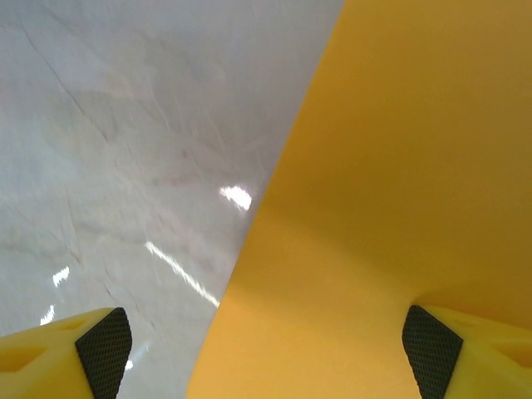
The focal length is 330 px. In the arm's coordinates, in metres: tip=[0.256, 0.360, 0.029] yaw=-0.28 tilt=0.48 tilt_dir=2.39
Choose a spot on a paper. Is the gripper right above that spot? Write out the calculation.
Paper: pixel (399, 166)
Spot straight below the gripper: (289, 294)
Gap right in the picture ~ 0.031 m
Gap up in the picture ~ 0.044 m
Picture right, in the arm's axes = (cos(yaw), sin(yaw)) = (cos(-0.28), sin(-0.28)) = (0.961, -0.276)
Picture up, in the arm's axes = (-sin(yaw), cos(yaw)) = (0.276, 0.961)
Move = gap right * picture right + gap up * picture up = 0.031 * (0.961, -0.276) + 0.044 * (0.276, 0.961) = (0.042, 0.034) m
Goal = tip + move = (0.256, 0.360) + (0.042, 0.034) = (0.298, 0.394) m
Distance to move = sqrt(0.042**2 + 0.034**2) = 0.054 m
Lined up (within 0.02 m)? 0.054 >= 0.02, so no
